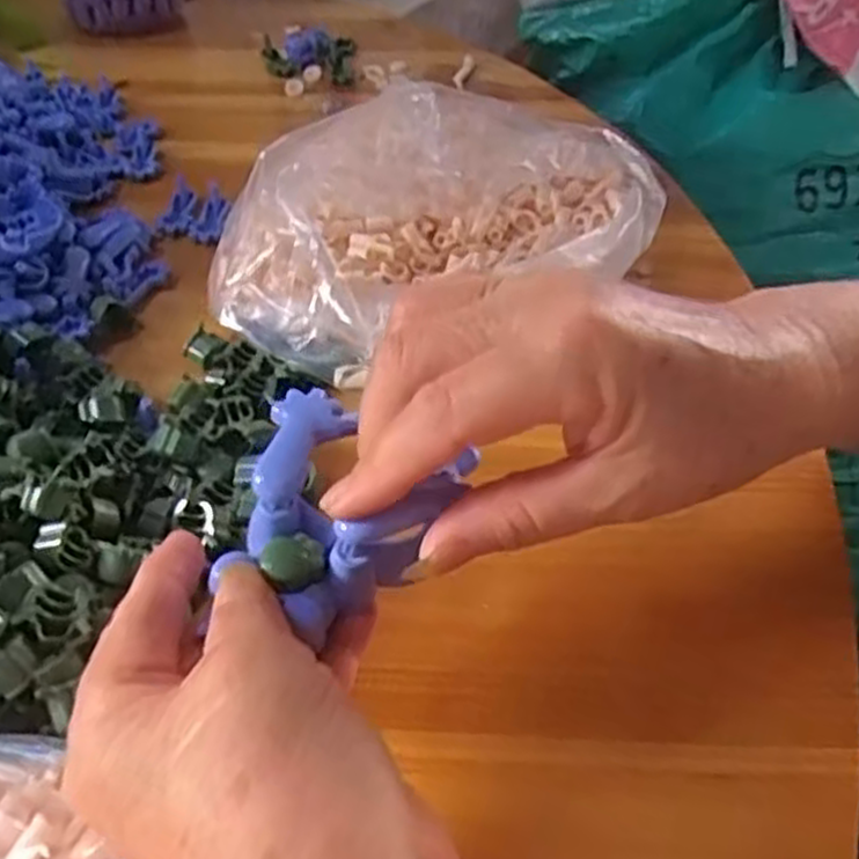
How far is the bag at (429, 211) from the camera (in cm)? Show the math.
Opposite edges: (212, 311), (624, 136)
Actual span ≈ 21.6 cm
Span in the image = √((624 - 212)² + (311 - 136)²) = 448 px
Focal length ≈ 880 px
Depth = focal length × actual span / span in the image = 880 × 21.6 / 448 = 42.4 cm
